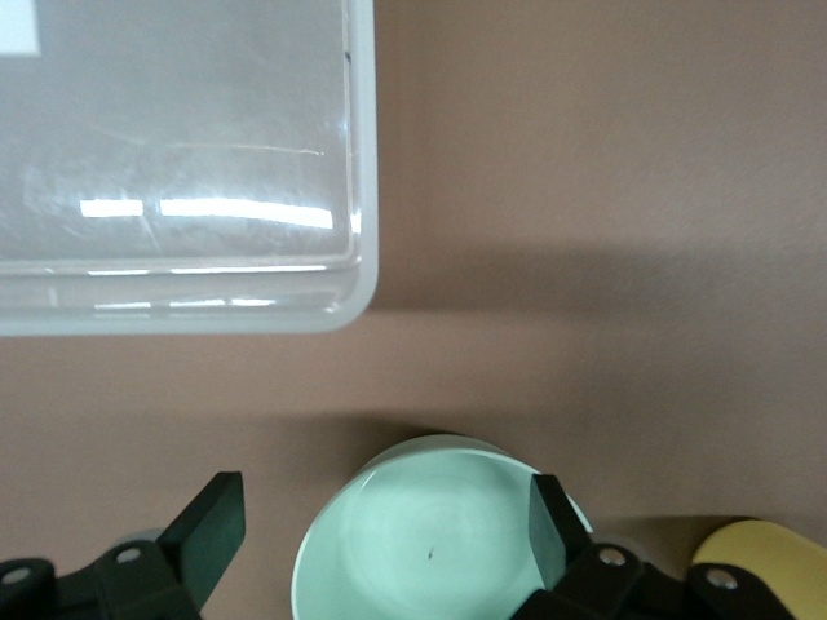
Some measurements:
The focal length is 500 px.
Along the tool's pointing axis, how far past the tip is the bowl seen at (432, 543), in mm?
63 mm
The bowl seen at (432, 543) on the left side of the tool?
No
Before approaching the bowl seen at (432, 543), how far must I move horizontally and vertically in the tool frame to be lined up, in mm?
Right by 17 mm, then down by 49 mm
